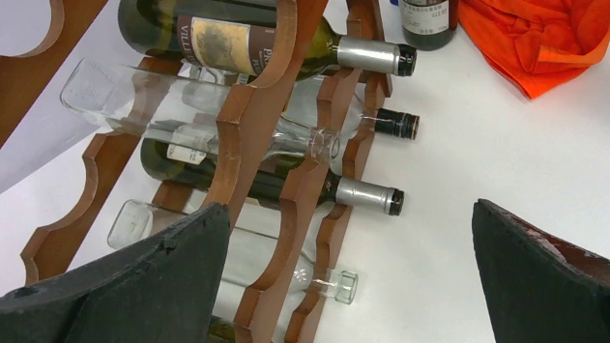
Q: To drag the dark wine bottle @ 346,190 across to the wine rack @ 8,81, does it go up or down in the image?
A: Up
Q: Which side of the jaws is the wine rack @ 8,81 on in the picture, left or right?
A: Left
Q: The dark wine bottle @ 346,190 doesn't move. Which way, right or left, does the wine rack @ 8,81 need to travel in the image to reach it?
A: Right
